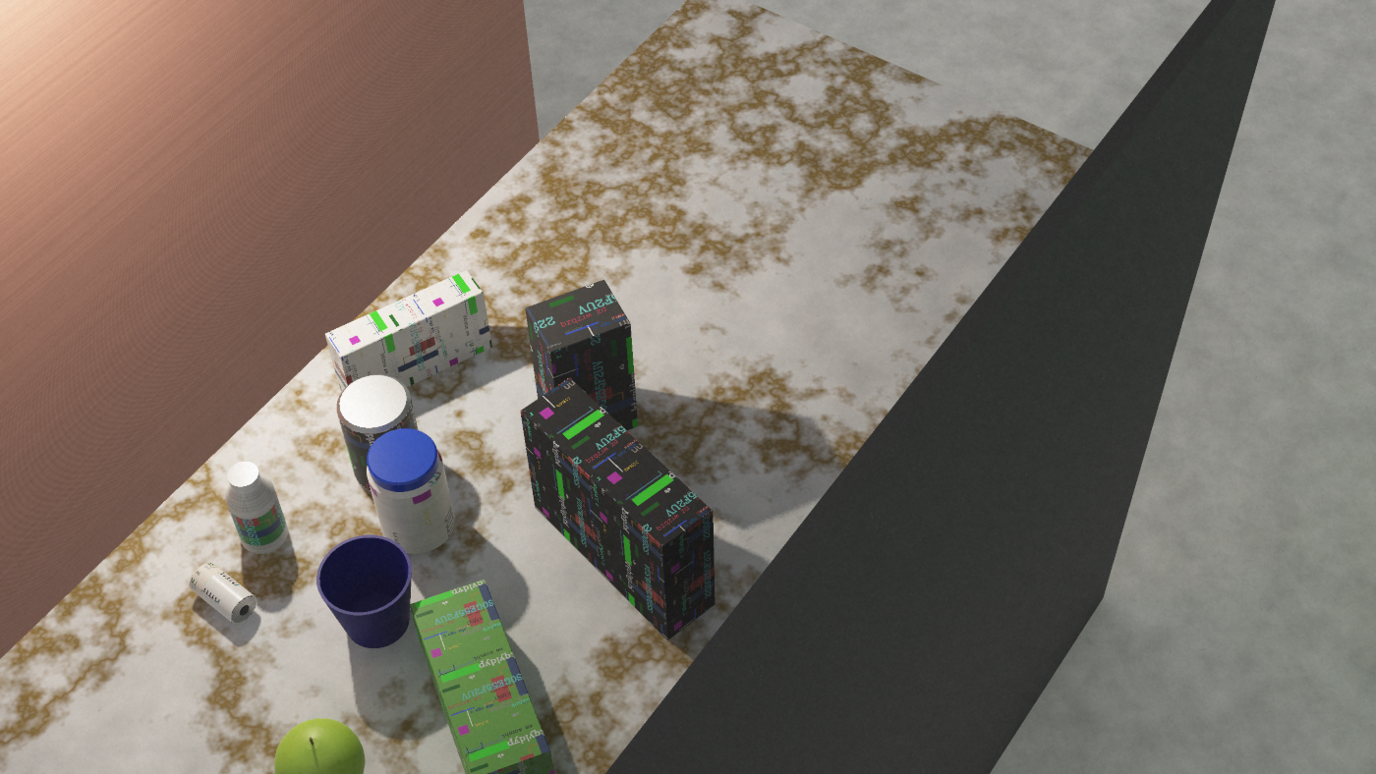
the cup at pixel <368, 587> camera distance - 1.8 metres
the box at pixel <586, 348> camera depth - 1.8 metres
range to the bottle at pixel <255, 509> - 1.8 metres
